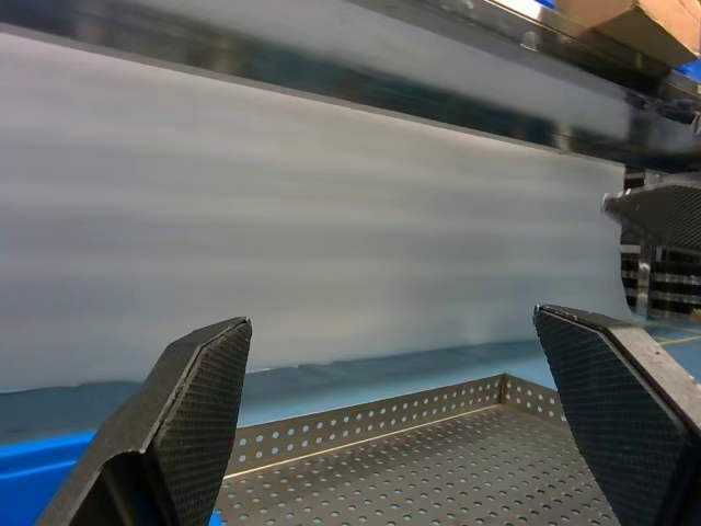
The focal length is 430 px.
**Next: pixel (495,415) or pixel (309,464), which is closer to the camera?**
pixel (309,464)

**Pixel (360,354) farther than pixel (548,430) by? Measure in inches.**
approximately 10.3 inches

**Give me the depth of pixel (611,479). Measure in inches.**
approximately 2.9 inches

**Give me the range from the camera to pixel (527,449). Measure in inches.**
approximately 16.9 inches

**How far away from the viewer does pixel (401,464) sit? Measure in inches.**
approximately 15.5 inches

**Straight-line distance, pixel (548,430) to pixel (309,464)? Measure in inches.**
approximately 10.8 inches

